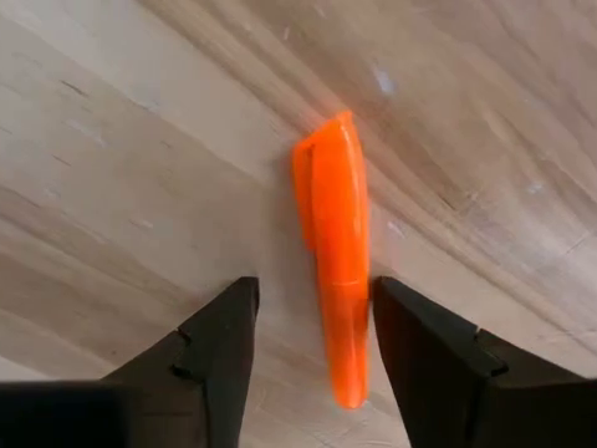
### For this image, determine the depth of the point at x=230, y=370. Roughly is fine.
Roughly 7 centimeters.

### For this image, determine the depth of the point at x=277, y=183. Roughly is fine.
Roughly 9 centimeters.

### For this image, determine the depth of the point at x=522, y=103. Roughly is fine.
Roughly 8 centimeters.

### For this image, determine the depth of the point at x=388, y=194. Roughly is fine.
Roughly 9 centimeters.

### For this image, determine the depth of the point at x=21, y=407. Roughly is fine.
Roughly 3 centimeters.

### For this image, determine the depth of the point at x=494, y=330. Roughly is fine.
Roughly 11 centimeters.

